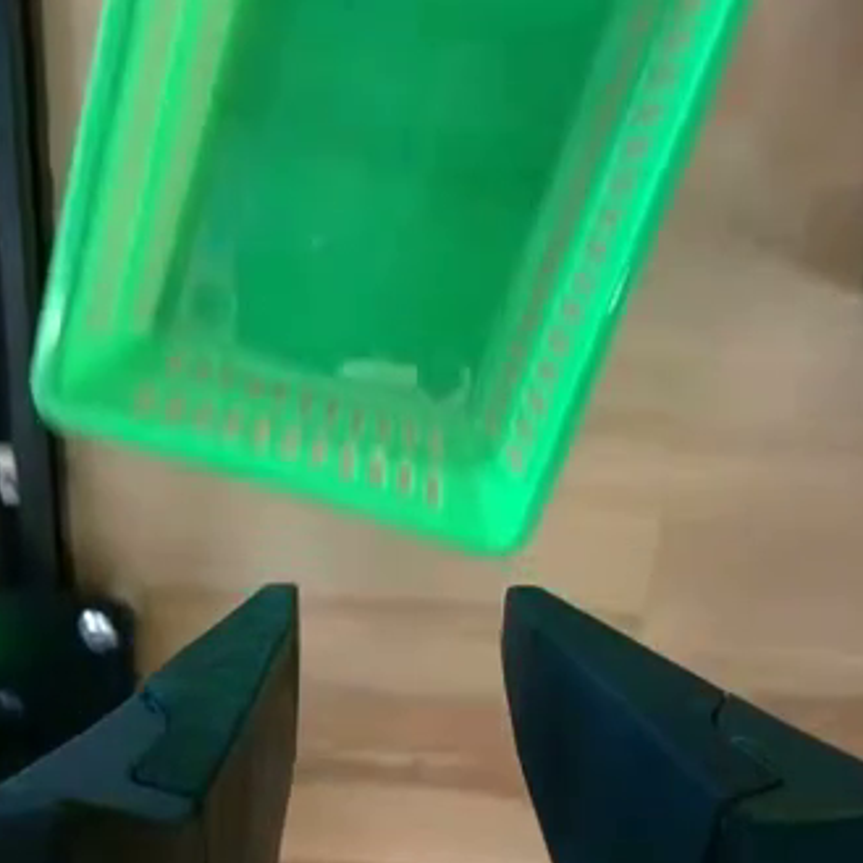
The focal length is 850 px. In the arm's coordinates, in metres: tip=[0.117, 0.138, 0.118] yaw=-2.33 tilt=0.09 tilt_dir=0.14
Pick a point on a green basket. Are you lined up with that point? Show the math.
Green basket: pixel (376, 171)
Going straight down, the gripper lands at: (412, 421)
Gap right in the picture ≈ -0.011 m
Gap up in the picture ≈ 0.063 m
Picture right, in the arm's axes = (cos(yaw), sin(yaw)) = (cos(-2.33), sin(-2.33)) = (-0.688, -0.725)
Picture up, in the arm's axes = (-sin(yaw), cos(yaw)) = (0.725, -0.688)
Move = gap right × picture right + gap up × picture up = -0.011 × (-0.688, -0.725) + 0.063 × (0.725, -0.688) = (0.053, -0.035) m
New position = tip + move = (0.117, 0.138) + (0.053, -0.035) = (0.170, 0.103) m
Distance to move = √(0.053² + (-0.035)²) = 0.064 m
Lined up (within 0.02 m)? 0.064 ≥ 0.02, so no
